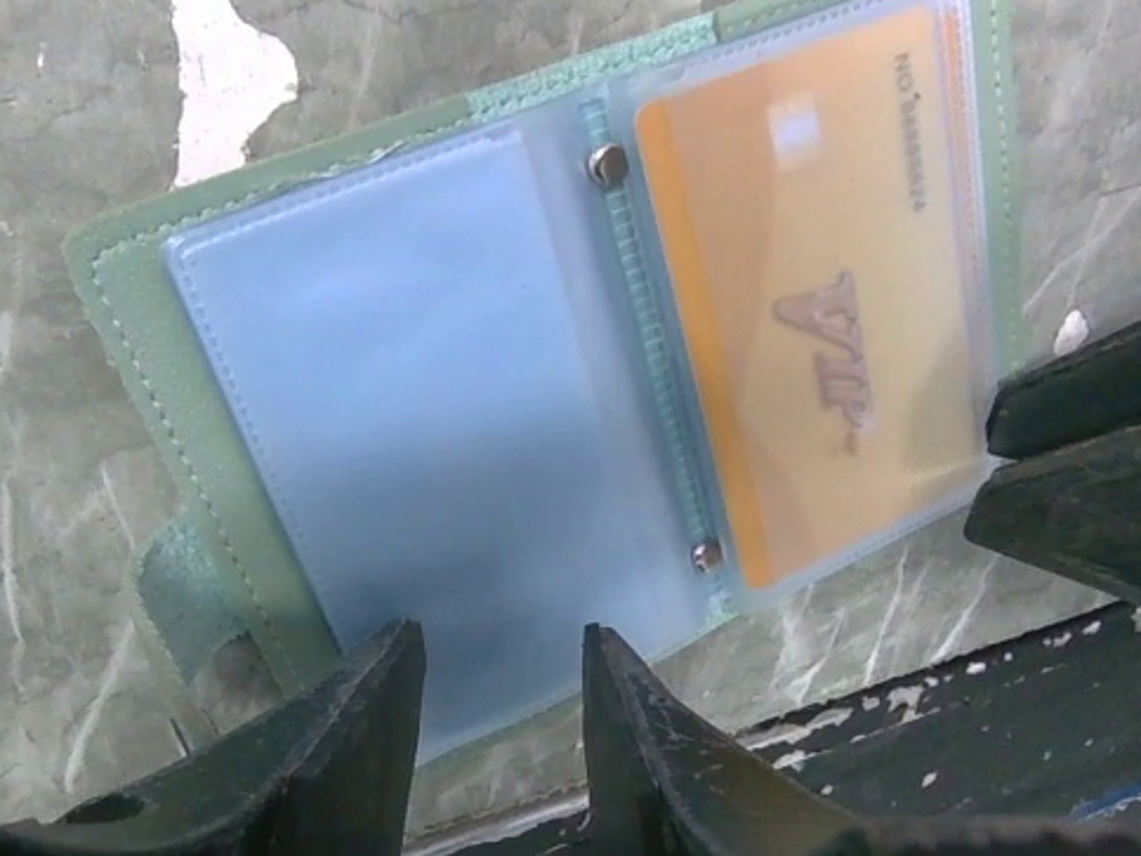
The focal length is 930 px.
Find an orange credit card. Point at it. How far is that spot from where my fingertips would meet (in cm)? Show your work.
Where the fingertips would meet: at (542, 653), depth ~ 14.9 cm
Orange credit card: at (807, 170), depth ~ 15.2 cm
Ahead = object depth - fingertip depth = 15.2 - 14.9 = 0.3 cm
Right of the fingertips ~ 4.4 cm
Down from the fingertips ~ -7.9 cm
Straight-line distance = sqrt(ahead**2 + right**2 + down**2) = sqrt(0.3**2 + 4.4**2 + (-7.9)**2) = 9.0 cm
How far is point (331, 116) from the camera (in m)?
0.129
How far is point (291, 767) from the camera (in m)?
0.086
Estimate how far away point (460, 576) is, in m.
0.152
